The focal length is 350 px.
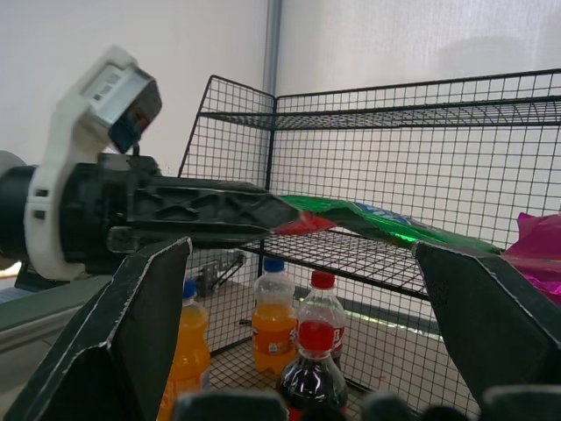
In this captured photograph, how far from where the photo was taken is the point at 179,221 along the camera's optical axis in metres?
0.135

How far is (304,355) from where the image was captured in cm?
30.0

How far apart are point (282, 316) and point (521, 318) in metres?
0.397

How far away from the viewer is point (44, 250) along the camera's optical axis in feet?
0.436

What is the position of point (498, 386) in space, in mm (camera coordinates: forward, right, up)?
(67, 44, -35)

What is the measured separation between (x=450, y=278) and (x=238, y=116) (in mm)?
336

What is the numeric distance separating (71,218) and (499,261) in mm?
144

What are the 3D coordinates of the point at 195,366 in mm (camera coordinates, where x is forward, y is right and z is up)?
(337, -80, -153)

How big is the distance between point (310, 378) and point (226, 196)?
0.220 m

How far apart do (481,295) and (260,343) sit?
1.315 ft

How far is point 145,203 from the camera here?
13.5cm

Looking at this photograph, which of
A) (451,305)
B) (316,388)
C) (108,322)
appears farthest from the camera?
(316,388)

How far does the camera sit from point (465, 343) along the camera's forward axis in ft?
0.253

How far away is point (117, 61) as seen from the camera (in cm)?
14.2

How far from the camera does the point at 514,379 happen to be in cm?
6.4

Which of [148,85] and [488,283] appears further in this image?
[148,85]

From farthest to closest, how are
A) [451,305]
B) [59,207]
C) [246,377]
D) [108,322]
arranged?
[246,377], [59,207], [451,305], [108,322]

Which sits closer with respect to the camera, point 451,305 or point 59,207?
point 451,305

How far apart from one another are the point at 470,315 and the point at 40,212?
146 millimetres

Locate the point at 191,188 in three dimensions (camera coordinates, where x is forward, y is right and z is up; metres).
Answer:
(0.138, -0.034, 0.009)

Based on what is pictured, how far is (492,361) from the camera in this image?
0.227 ft

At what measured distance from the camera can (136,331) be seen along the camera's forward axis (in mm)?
64

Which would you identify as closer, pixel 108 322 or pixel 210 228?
pixel 108 322
